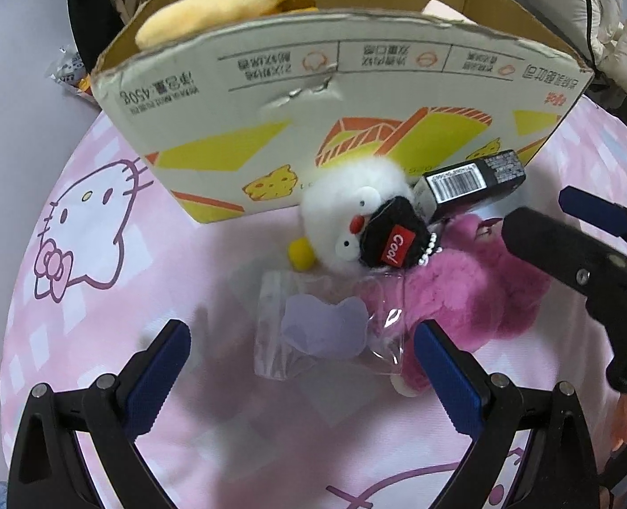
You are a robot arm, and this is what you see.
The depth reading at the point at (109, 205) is 7 inches.
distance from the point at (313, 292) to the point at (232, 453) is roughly 4 inches
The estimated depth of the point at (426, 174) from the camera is 5 inches.
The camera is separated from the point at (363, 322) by 5 inches.
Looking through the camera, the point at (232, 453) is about 5 inches away.
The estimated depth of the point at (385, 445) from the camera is 5 inches.
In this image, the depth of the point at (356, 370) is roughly 5 inches.
